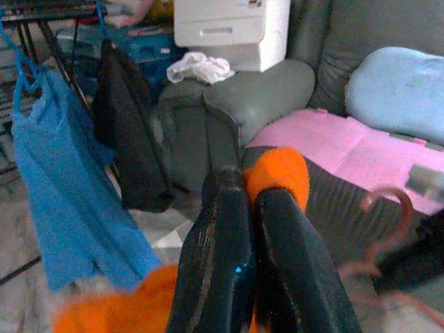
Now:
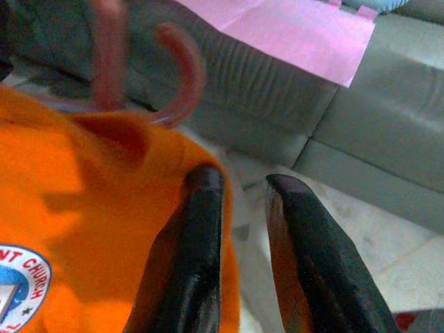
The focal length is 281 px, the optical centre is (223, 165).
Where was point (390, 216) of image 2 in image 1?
out of view
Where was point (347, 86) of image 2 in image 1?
out of view
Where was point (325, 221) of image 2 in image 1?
on the gripper
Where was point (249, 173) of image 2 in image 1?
[347, 289]
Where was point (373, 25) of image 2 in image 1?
out of view
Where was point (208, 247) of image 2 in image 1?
on the gripper
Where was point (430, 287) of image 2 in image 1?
out of view
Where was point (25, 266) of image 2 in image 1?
out of view
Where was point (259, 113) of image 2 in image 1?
[363, 235]
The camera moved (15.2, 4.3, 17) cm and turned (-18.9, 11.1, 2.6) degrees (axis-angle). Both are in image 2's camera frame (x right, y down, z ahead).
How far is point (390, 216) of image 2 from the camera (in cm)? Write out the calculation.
Same point in image 1: out of view, so can't triangulate
Depth by eye ≈ 89.7 cm
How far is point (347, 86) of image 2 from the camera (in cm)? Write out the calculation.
Same point in image 1: out of view, so can't triangulate
Depth by eye ≈ 59.8 cm
